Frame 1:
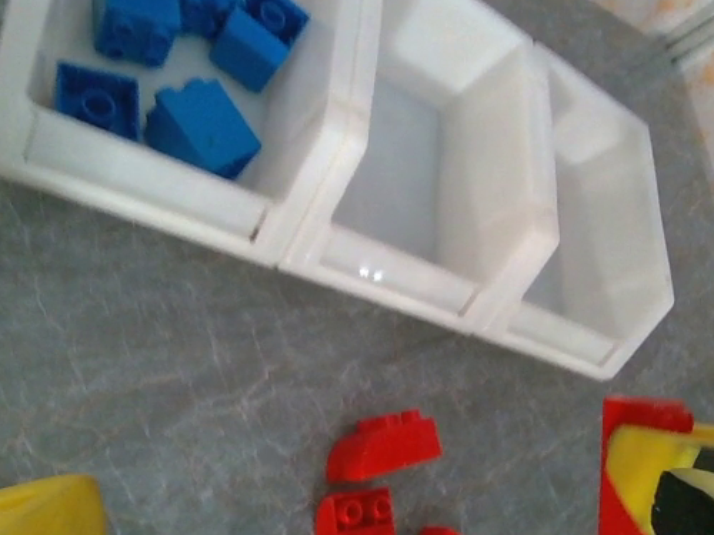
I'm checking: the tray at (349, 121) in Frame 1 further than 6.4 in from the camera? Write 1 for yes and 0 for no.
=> 1
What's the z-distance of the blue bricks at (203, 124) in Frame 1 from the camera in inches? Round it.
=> Close to 10 in.
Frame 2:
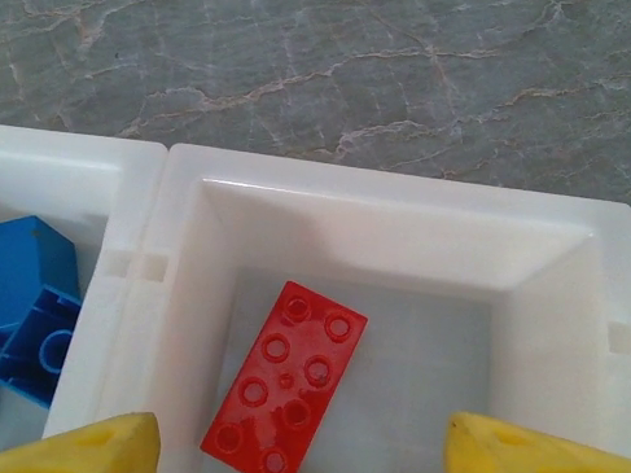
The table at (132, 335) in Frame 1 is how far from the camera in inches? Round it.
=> It's about 9 in away.
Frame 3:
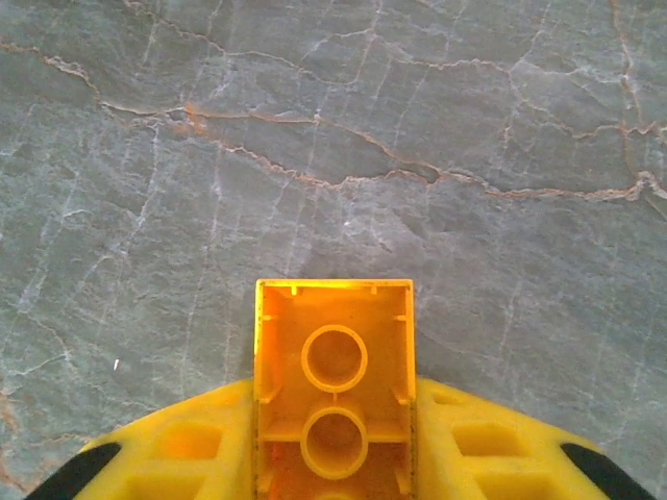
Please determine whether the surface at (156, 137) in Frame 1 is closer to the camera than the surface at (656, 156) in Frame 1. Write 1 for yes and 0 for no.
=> 1
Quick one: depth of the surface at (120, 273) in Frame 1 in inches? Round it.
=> 10 in, roughly.
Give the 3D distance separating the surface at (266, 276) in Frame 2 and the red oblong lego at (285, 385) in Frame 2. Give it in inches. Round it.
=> I'd say 2 in.
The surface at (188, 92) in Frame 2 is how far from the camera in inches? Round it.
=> I'd say 9 in.
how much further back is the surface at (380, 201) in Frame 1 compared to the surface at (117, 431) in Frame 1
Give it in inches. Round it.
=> by 5 in
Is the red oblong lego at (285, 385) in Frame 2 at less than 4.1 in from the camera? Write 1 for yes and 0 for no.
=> 0
